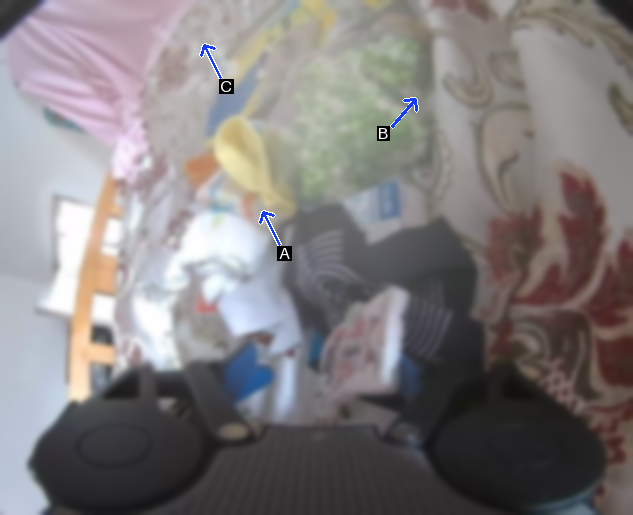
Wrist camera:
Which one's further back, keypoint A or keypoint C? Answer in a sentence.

I'd go with keypoint C.

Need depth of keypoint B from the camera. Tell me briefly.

6.2 inches or so.

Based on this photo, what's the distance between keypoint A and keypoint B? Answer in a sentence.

The distance is about 5.5 inches.

